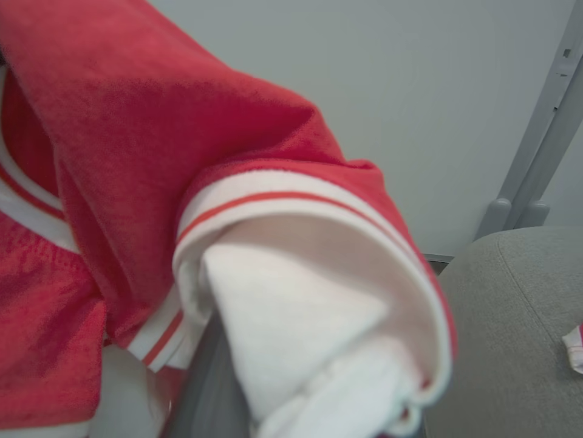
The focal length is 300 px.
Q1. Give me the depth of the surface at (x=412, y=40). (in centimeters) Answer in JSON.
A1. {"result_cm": 49.4}

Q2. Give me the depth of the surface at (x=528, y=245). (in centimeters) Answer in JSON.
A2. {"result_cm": 35.3}

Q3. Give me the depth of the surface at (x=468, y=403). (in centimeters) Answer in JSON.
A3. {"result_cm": 30.2}

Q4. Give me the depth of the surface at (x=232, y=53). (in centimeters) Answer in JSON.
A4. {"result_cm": 53.0}

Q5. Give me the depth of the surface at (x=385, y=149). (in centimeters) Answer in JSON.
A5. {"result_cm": 59.8}

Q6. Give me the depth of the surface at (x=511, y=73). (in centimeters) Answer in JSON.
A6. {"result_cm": 50.4}

